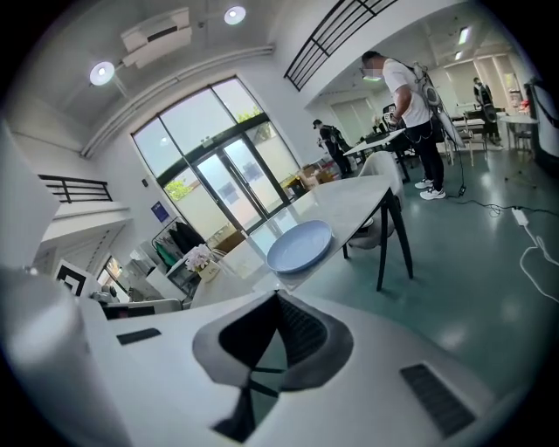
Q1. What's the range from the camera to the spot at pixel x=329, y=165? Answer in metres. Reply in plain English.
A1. The range from the camera to the spot at pixel x=329, y=165 is 3.09 meters.

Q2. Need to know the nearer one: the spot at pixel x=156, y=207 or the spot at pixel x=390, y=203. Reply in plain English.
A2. Of the spot at pixel x=390, y=203 and the spot at pixel x=156, y=207, the one nearer the lens is the spot at pixel x=390, y=203.

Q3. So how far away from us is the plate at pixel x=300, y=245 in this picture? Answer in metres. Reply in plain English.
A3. From the lens, the plate at pixel x=300, y=245 is about 0.48 meters away.

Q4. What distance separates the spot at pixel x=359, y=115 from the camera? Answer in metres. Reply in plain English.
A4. The camera depth at the spot at pixel x=359, y=115 is 4.13 meters.

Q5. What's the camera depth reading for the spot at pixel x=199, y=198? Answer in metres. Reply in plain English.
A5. The z-distance from the camera to the spot at pixel x=199, y=198 is 3.03 meters.

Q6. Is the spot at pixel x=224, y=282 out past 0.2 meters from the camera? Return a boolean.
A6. true

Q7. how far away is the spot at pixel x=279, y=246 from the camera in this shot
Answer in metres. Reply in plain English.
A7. The picture puts the spot at pixel x=279, y=246 at a depth of 0.52 meters.

